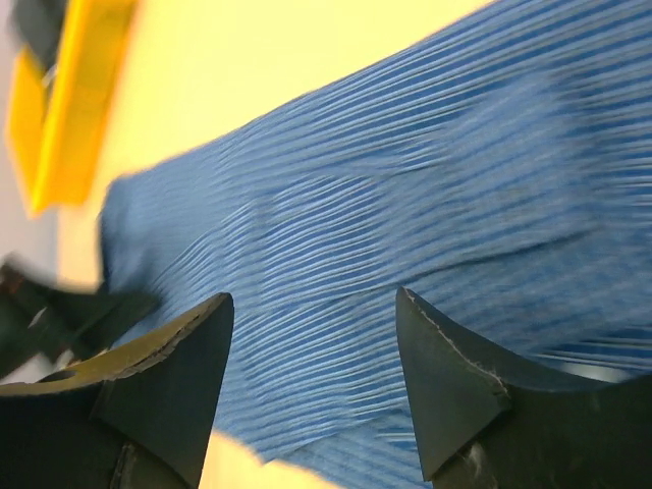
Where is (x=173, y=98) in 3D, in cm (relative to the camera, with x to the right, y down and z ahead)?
(-15.4, -14.9, 40.0)

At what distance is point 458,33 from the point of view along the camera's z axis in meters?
0.185

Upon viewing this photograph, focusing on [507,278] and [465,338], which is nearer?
[465,338]

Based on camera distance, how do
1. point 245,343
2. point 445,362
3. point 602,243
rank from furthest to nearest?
point 245,343 > point 602,243 > point 445,362

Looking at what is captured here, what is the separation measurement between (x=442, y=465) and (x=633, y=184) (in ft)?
0.389

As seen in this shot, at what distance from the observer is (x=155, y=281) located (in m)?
0.395

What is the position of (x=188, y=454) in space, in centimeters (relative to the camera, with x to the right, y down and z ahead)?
(-3.5, 5.2, 10.1)

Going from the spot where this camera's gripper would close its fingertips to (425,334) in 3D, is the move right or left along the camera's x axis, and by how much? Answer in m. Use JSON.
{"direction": "right", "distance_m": 0.030}

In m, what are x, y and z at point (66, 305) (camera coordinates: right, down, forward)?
(-0.208, 0.046, 0.317)

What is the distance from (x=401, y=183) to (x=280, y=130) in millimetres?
102

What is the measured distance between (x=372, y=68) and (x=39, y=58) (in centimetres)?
52.0

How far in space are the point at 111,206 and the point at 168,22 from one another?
208mm

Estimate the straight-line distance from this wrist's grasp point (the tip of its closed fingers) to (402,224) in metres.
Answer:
0.076

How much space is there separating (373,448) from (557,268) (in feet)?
0.459

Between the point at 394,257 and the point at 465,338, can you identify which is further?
the point at 394,257

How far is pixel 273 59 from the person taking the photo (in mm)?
290

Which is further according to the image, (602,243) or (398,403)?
(398,403)

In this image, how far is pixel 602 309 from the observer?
0.477ft

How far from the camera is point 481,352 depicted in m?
0.086

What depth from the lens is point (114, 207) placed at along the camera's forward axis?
45.4 centimetres

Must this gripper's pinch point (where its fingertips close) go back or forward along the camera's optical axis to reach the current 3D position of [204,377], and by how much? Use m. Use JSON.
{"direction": "back", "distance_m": 0.035}

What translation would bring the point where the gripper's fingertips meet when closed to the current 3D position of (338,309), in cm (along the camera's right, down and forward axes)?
(1.1, 1.6, 8.2)

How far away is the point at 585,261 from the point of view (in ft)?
0.489

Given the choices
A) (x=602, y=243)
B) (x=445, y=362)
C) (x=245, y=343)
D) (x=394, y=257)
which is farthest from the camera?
(x=245, y=343)

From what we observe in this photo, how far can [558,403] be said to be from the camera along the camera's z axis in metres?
0.045

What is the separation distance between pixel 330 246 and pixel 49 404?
188mm

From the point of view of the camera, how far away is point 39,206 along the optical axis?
0.546m
